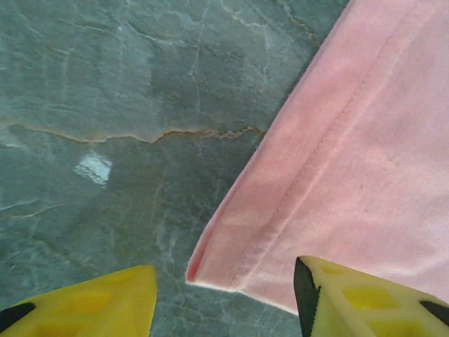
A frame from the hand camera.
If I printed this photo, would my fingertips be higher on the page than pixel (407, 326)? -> yes
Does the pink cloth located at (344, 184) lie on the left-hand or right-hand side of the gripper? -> right
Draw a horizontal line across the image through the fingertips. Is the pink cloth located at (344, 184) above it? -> yes
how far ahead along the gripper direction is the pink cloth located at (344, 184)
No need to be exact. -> 2 cm
